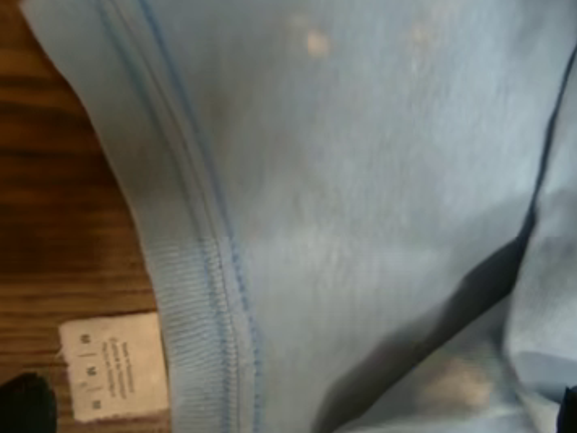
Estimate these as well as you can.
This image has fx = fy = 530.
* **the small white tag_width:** 23 mm.
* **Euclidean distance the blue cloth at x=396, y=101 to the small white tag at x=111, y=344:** 88 mm.
